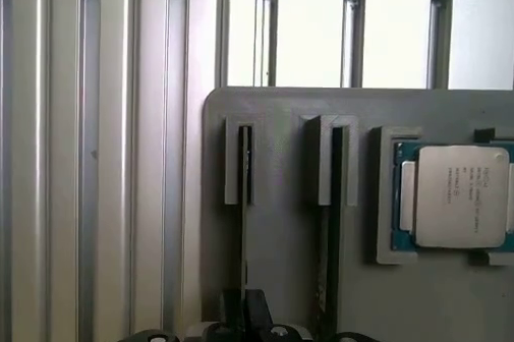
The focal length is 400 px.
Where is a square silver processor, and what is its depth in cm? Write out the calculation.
Location: (458, 195)
Opposite edges: (459, 247), (463, 145)
Size in the image = sqrt((463 - 459)^2 + (247 - 145)^2) = 102 px
Actual size: about 4.2 cm
Distance from the camera = focal length * actual size / size in the image = 400 * 4.2 / 102 = 16.5 cm
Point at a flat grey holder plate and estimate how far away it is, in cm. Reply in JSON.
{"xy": [280, 245], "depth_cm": 17.7}
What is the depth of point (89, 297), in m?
0.188
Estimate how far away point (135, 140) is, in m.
0.185
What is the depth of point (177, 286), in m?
0.187
